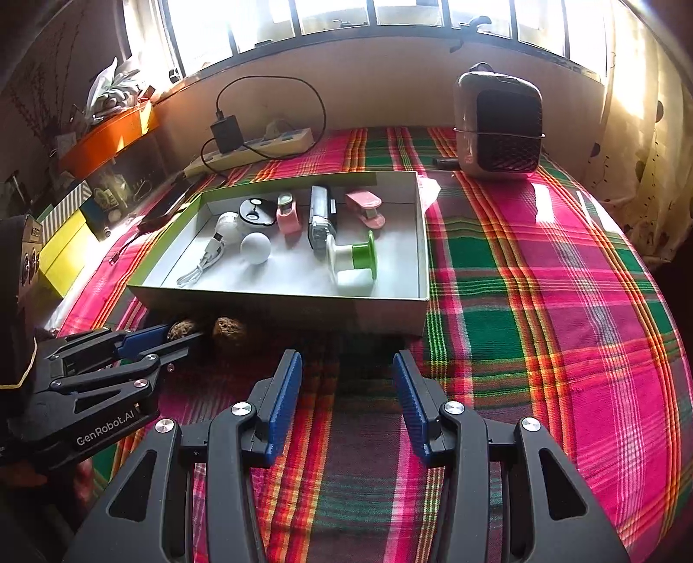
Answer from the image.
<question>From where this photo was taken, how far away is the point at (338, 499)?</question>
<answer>100 millimeters</answer>
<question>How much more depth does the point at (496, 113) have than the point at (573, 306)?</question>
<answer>58 millimeters</answer>
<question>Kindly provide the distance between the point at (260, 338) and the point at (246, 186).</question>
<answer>178 millimeters</answer>
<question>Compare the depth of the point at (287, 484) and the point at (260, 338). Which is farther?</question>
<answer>The point at (260, 338)</answer>
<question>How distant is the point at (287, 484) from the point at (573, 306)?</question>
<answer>222 millimeters</answer>
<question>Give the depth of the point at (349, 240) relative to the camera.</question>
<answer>219 millimeters</answer>
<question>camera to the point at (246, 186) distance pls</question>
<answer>255 millimeters</answer>
